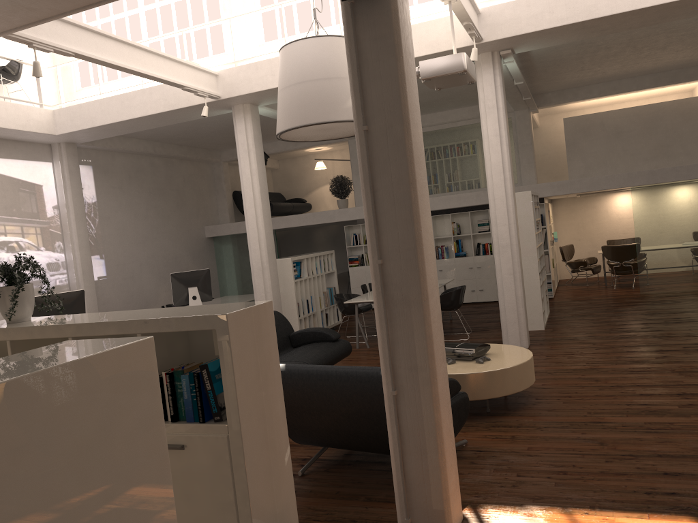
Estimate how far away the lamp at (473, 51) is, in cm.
896.9
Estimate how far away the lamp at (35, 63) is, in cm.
742.2
